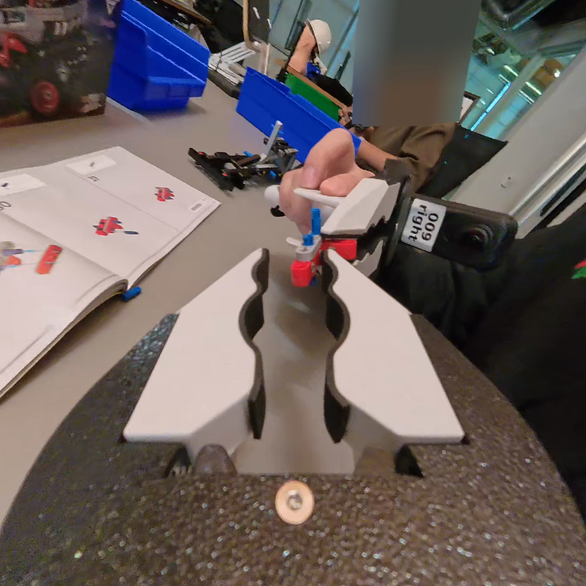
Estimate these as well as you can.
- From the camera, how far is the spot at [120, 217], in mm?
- The camera is 269 mm from the spot at [120, 217].
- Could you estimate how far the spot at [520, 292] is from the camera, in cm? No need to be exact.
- Estimated at 34 cm.
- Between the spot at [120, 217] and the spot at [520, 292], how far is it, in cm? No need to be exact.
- 40 cm
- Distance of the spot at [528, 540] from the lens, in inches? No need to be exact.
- About 2 in.
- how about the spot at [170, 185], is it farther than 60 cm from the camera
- No.
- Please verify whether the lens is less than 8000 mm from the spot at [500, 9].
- Yes.
